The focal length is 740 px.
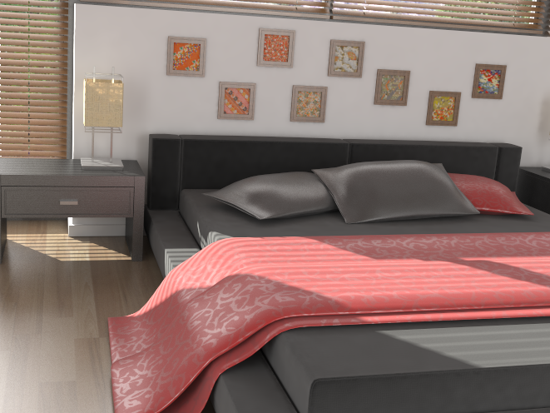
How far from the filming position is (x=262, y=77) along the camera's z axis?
397cm

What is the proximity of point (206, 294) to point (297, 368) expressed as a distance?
0.61m

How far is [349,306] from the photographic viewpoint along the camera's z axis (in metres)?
2.25

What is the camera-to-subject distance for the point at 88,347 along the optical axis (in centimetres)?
263

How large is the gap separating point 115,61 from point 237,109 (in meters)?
0.69

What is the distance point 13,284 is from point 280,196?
1226 millimetres

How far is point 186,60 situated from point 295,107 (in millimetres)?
657

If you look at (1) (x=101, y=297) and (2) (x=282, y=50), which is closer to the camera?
(1) (x=101, y=297)

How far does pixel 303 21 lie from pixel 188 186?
109 centimetres

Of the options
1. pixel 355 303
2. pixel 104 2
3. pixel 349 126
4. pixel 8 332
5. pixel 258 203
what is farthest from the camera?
pixel 349 126

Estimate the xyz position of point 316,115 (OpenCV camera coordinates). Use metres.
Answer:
(0.23, -0.51, 4.11)

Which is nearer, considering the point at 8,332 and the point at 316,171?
the point at 8,332

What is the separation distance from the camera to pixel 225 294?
2400mm

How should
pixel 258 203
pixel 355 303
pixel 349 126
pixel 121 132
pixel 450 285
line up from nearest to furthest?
pixel 355 303, pixel 450 285, pixel 258 203, pixel 121 132, pixel 349 126

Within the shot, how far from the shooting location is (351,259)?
2.75 m

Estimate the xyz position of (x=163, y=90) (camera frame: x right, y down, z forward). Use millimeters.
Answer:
(-585, -609, 3844)

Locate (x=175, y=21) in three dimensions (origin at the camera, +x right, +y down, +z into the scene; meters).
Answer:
(-0.51, -0.96, 3.77)

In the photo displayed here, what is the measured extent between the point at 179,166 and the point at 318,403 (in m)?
2.12

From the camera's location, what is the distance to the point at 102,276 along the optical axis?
333 centimetres

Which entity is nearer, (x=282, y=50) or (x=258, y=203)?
(x=258, y=203)

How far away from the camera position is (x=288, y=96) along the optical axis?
4.04 m

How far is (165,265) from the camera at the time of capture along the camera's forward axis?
10.2 feet

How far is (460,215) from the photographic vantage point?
11.7ft
